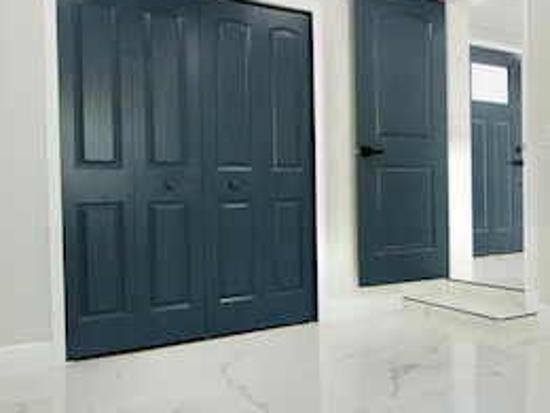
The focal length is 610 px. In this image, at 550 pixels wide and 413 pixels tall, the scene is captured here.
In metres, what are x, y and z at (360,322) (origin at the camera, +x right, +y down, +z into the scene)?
(0.58, 0.75, 3.97)

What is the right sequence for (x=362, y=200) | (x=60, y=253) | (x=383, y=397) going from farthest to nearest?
1. (x=362, y=200)
2. (x=60, y=253)
3. (x=383, y=397)

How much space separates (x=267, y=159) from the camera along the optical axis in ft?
12.8

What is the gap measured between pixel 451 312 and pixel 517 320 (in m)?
0.49

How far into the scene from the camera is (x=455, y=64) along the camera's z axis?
4.39 meters

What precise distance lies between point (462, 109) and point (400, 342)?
6.34 ft

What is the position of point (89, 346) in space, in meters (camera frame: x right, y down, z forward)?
(-0.95, 0.73, 3.48)

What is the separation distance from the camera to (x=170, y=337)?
11.9 feet

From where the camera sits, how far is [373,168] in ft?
13.5

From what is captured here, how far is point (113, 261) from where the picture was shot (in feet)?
11.6

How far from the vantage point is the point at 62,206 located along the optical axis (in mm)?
3413

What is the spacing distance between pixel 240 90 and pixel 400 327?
1780 millimetres

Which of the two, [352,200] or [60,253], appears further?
[352,200]

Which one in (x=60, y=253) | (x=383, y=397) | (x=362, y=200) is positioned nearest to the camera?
(x=383, y=397)

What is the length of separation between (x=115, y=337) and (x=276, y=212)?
1.17m

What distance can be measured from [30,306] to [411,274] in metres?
2.35

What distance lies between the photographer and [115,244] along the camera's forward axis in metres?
3.53

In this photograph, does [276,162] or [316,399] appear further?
[276,162]

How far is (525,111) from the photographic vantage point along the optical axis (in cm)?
358

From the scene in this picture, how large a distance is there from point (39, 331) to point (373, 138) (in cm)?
227

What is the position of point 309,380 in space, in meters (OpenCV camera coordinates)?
(0.18, 0.79, 2.83)

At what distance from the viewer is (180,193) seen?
367 cm

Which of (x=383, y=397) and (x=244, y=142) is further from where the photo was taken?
(x=244, y=142)
